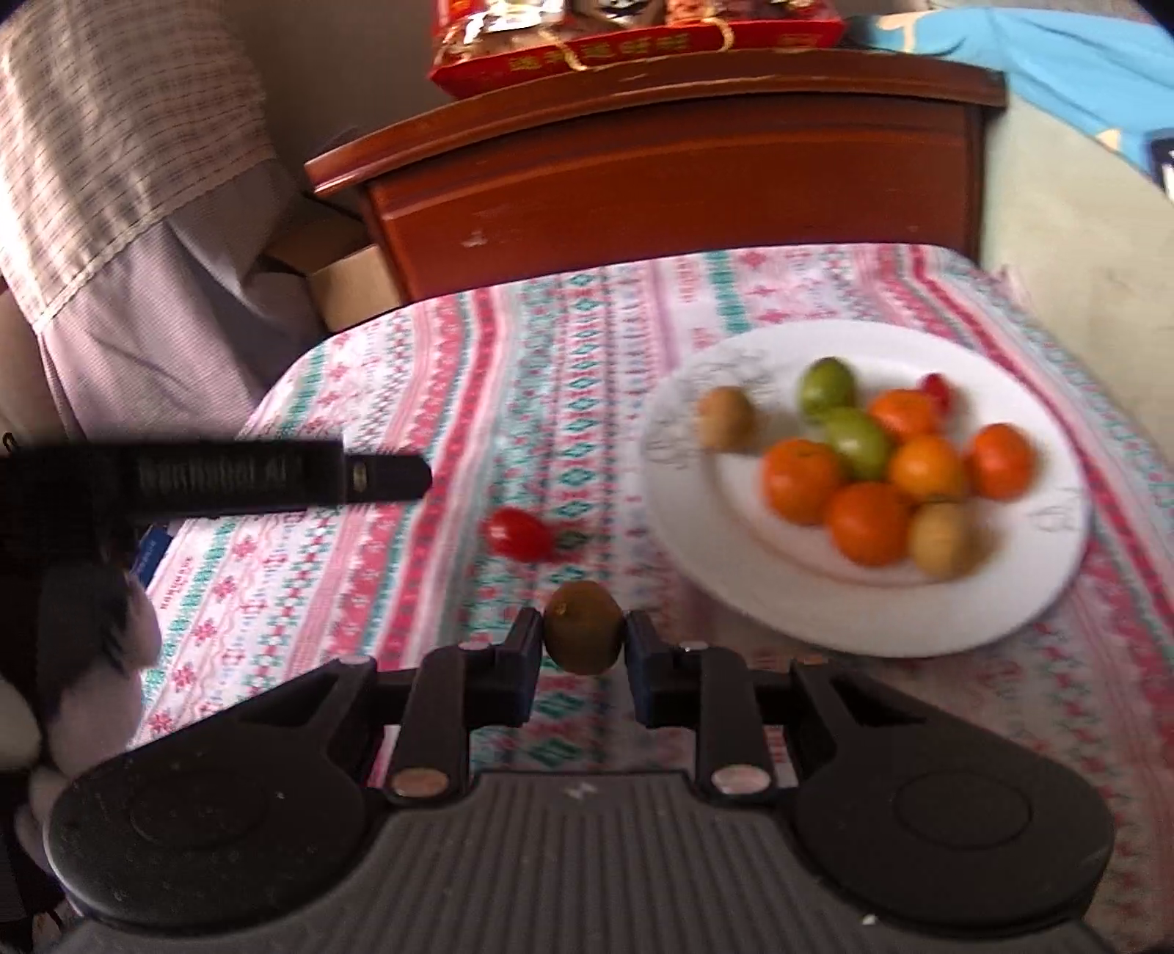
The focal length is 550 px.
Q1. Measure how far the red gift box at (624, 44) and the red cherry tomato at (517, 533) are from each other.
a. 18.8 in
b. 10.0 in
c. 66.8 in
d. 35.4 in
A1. a

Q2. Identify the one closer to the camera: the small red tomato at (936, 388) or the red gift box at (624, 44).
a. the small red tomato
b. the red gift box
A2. a

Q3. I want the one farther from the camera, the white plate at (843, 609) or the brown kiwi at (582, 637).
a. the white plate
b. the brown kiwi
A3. a

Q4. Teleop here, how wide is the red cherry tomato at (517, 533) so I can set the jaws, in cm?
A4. 2.0 cm

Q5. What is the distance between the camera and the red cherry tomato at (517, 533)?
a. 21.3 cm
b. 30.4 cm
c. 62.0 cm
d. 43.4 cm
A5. a

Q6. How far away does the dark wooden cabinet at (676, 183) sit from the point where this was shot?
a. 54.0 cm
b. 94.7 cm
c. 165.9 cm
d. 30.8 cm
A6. d

